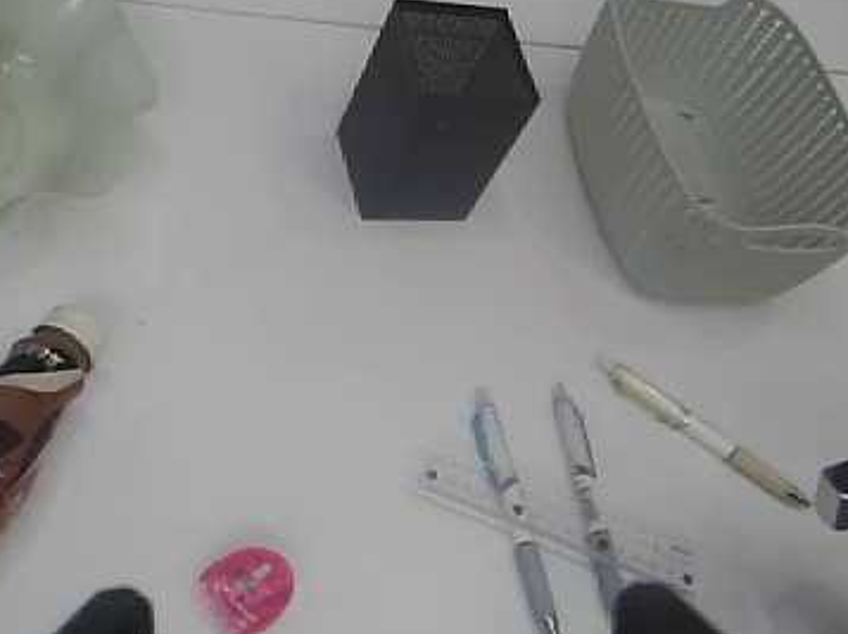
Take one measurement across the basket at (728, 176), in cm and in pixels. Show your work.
True span ≈ 18.0 cm
Opposite edges: (585, 186), (830, 81)
Span in the image = √((830 − 585)² + (186 − 81)²) = 267 px
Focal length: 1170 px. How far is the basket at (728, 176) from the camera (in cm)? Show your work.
Depth = focal length × true span / span in the image = 1170 × 18.0 / 267 = 78.9 cm
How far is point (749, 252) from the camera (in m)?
0.680
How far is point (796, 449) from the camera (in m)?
0.711
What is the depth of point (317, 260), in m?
0.671
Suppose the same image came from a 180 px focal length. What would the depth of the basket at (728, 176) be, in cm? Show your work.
Depth = focal length × true span / span in the image = 180 × 18.0 / 267 = 12.1 cm
